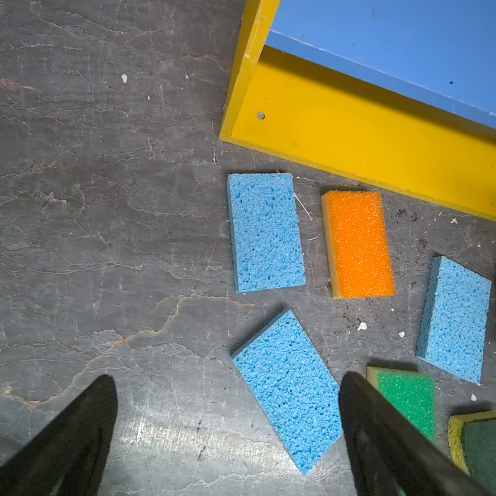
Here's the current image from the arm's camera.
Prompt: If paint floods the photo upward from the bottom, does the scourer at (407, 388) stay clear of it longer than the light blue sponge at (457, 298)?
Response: no

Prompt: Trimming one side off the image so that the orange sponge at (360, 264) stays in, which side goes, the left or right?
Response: left

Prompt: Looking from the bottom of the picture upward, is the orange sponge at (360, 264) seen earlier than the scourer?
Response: no

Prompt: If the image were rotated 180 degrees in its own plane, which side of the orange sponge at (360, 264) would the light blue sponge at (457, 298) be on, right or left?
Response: left

